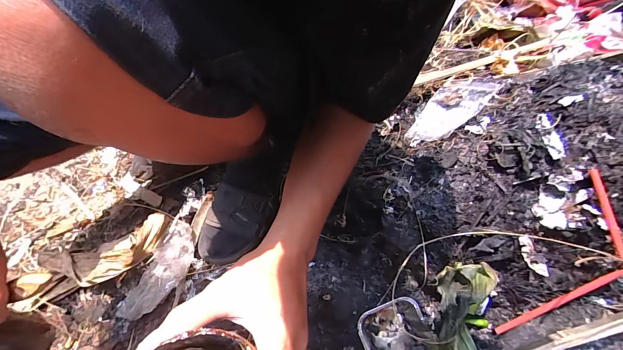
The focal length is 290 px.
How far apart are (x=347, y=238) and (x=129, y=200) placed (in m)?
0.49

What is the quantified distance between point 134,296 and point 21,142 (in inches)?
10.88

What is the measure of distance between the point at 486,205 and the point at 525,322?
12.9 cm

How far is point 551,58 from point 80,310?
831 millimetres

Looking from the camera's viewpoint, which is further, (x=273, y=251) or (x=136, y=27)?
(x=273, y=251)

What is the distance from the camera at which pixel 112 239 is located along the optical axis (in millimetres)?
542

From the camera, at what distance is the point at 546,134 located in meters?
0.32

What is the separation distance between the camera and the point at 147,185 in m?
0.66

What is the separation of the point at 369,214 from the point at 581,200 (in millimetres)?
242

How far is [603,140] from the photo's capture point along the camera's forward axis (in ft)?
0.99

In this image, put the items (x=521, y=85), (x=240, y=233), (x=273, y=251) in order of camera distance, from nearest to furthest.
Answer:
(x=273, y=251) < (x=521, y=85) < (x=240, y=233)

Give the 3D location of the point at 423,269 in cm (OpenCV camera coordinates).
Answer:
(13.5, 11.3, 35.3)

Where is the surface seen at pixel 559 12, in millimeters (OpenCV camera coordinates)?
(470, -307, 555)

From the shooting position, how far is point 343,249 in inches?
16.19

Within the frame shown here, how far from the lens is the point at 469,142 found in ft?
1.28

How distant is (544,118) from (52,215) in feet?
2.99

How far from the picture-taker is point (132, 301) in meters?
0.47

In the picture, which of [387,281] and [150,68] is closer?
[150,68]

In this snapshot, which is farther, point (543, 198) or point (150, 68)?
point (543, 198)

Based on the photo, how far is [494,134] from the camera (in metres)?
0.36

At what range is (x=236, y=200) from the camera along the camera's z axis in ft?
1.60

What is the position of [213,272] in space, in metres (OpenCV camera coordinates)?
(-0.168, 0.168, 0.503)

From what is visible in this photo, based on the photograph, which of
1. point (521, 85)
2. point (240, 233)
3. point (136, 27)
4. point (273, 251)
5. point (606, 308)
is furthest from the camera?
point (240, 233)
